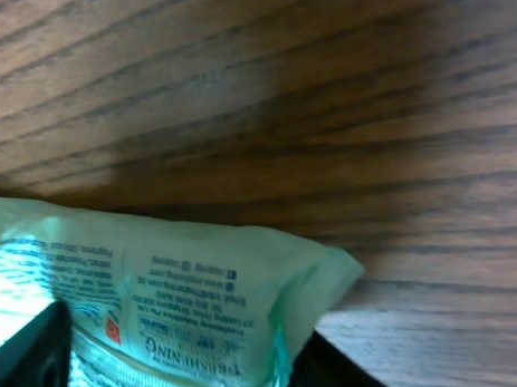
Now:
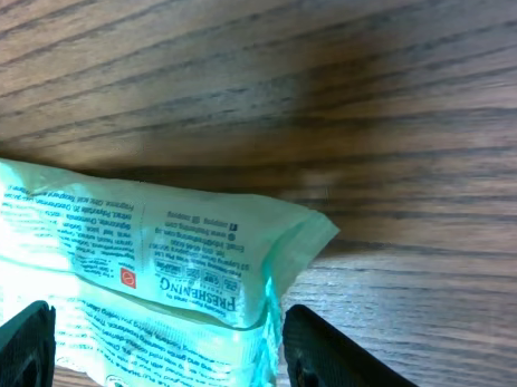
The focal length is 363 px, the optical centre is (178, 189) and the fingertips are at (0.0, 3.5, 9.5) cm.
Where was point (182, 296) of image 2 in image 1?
[171, 362]
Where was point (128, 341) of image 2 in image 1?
out of view
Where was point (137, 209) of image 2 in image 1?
[117, 254]
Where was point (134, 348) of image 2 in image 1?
out of view
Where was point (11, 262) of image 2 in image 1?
out of view
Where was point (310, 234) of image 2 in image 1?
[328, 277]
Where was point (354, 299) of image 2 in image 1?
[376, 341]
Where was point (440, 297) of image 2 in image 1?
[479, 338]
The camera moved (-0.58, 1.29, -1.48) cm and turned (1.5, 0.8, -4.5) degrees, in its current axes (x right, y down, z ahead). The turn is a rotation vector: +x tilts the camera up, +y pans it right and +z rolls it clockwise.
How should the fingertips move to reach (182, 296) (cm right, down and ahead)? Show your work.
In image 1: (171, 362)
Lens distortion: small
With the camera's turn undone = (171, 362) rotated by (-1.5, -0.8, 4.5) degrees = (152, 373)
Shift in y = 373 − 296 = 77 px
Pixels from centre = 373 − 189 = 184 px
Depth = (focal length × move down − pixels from centre × move ahead) ÷ shift = (363 × 1.29 − 184 × (-1.48)) ÷ 77 = (468.27 − (-272.32)) ÷ 77 = 740.59 ÷ 77 = 9.6 cm
Right of the camera = (x − centre x) × depth ÷ focal length = (182 − 178) × 9.6 ÷ 363 = 0.1 cm
Down from the camera = (y − centre y) × depth ÷ focal length = (296 − 189) × 9.6 ÷ 363 = 2.8 cm
From the fingertips = (right, down, depth) − fingertips = (0.1, 2.8, 9.6) − (0.0, 3.5, 9.5) = (0.1, -0.7, 0.1) cm
Is that point where the fingertips would close? yes
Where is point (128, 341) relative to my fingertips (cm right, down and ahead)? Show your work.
In image 1: out of view, so can't triangulate
Depth by eye ≈ 10.5 cm
Right of the camera = (x − centre x) × depth ÷ focal length = (128 − 178) × 10.5 ÷ 363 = -1.4 cm
Down from the camera = (y − centre y) × depth ÷ focal length = (341 − 189) × 10.5 ÷ 363 = 4.4 cm
From the fingertips = (right, down, depth) − fingertips = (-1.4, 4.4, 10.5) − (0.0, 3.5, 9.5) = (-1.4, 0.9, 1.0) cm
Is that point where the fingertips would close? maybe
